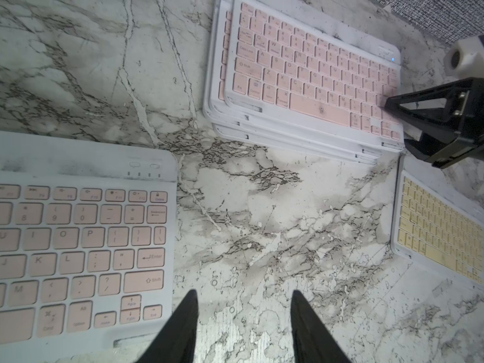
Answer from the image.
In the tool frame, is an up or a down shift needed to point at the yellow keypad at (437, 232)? Down.
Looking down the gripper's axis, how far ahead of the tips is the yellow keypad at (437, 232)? Roughly 19.7 cm.
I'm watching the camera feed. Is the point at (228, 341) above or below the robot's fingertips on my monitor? Below.
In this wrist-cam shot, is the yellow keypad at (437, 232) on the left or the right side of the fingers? Right.
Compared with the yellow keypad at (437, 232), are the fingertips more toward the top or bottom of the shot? Bottom.
